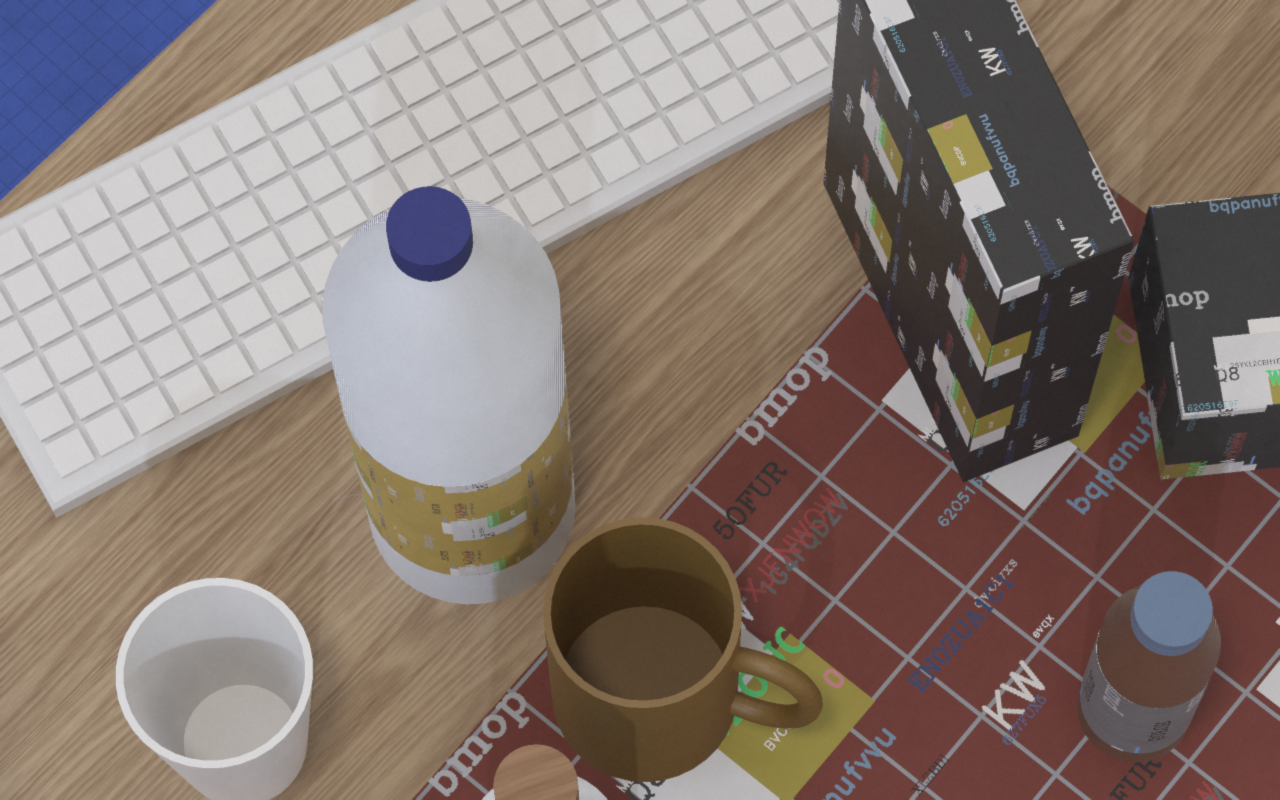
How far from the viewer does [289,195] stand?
1719 mm

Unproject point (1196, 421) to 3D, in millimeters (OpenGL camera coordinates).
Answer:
(227, -9, -1620)

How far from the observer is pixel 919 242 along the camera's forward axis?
1.589m

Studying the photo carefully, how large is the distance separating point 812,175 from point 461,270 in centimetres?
36.2

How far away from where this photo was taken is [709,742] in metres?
1.627

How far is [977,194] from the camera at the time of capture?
1.493 m

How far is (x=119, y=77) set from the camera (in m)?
2.589

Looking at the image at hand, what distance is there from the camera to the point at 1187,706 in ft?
5.177

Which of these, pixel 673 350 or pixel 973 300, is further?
pixel 673 350

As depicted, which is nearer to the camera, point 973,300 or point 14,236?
point 973,300

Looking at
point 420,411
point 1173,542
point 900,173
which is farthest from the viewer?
point 1173,542

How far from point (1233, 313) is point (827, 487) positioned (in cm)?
18.9

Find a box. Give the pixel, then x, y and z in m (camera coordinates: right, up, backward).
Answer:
(974, 219), at (0.125, 0.068, -1.490)

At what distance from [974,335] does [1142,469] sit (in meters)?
0.167

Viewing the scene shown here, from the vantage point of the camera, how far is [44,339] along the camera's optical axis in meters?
1.697

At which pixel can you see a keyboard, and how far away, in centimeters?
[299,159], 172.4 centimeters

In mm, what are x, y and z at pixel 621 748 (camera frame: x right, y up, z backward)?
(-7, -140, -1599)

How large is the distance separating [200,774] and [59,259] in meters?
0.267

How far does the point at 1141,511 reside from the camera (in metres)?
1.684
